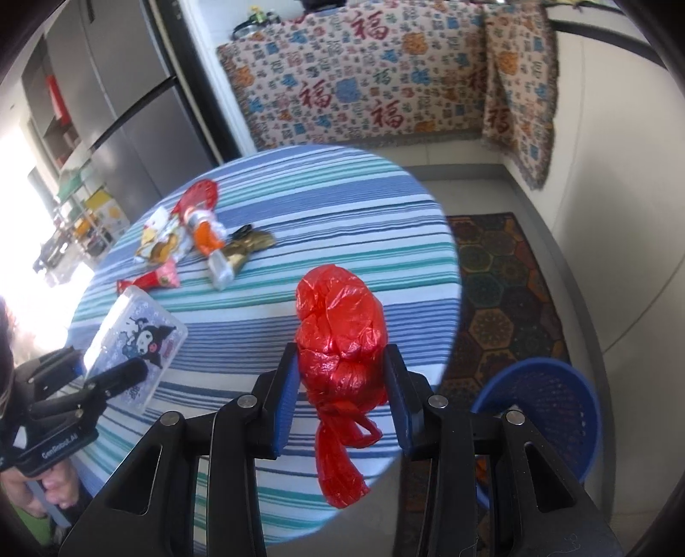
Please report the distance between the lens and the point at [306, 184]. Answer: 0.362 m.
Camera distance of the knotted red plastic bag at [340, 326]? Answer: 0.116 m.
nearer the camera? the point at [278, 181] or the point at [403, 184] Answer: The point at [403, 184].
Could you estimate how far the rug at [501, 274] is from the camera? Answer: 0.707 m.
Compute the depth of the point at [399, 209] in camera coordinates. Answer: 0.279 m.
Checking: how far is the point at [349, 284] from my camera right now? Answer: 0.129 m.
